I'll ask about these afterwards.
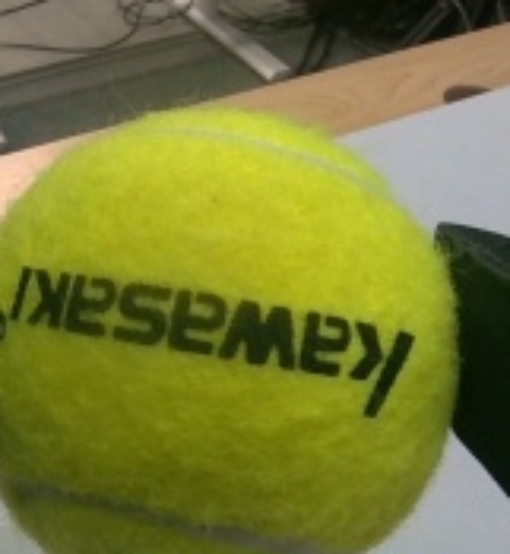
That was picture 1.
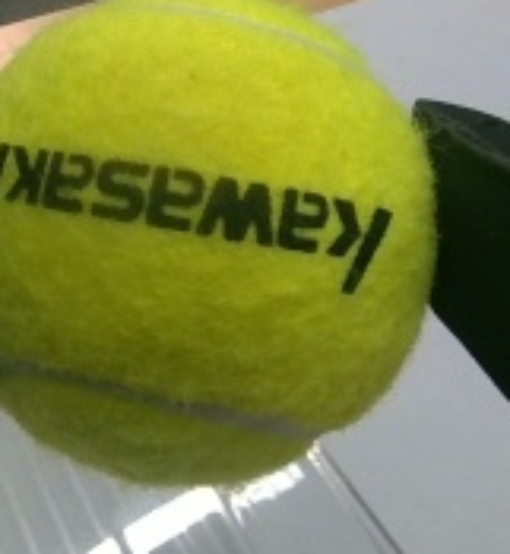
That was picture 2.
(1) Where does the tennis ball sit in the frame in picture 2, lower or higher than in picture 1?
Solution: Higher
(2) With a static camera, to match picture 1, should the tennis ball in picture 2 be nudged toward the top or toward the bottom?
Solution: Toward the bottom
